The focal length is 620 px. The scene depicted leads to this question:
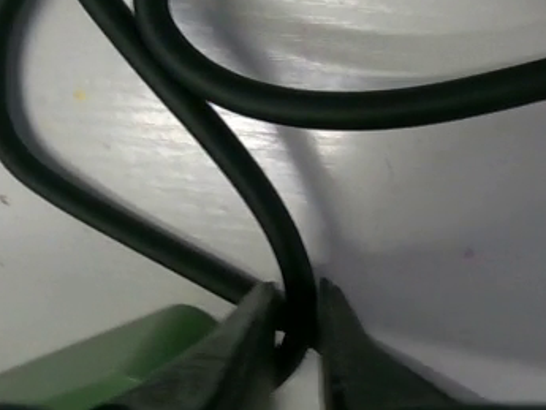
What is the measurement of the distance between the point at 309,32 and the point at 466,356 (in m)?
0.084

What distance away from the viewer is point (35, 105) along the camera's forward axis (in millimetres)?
157

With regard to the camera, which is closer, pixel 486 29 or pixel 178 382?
pixel 178 382

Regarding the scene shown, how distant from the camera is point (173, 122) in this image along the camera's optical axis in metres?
0.146

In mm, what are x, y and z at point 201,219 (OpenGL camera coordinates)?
(-17, -4, -155)

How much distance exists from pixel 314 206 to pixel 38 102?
72mm

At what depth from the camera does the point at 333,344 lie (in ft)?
0.339

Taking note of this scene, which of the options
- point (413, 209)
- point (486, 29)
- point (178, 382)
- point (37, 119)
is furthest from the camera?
point (37, 119)

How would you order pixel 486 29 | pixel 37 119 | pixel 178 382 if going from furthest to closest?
pixel 37 119 → pixel 486 29 → pixel 178 382

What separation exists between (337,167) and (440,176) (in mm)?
22

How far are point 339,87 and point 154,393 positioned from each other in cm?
7.3

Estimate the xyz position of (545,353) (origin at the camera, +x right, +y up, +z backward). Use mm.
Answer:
(63, -34, -138)

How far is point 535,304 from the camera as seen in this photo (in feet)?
0.439

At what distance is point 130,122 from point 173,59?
0.090 feet

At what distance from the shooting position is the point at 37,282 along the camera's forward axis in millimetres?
185

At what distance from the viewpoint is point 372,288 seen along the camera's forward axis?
14.7 cm

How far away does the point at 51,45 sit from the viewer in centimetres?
14.8

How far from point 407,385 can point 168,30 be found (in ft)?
0.275

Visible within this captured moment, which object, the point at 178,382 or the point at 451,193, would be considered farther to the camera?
the point at 451,193

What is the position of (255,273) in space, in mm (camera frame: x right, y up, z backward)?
(-4, -17, -156)

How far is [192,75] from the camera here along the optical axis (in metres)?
0.128

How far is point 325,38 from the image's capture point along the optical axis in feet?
0.411

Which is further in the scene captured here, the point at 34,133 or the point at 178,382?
the point at 34,133
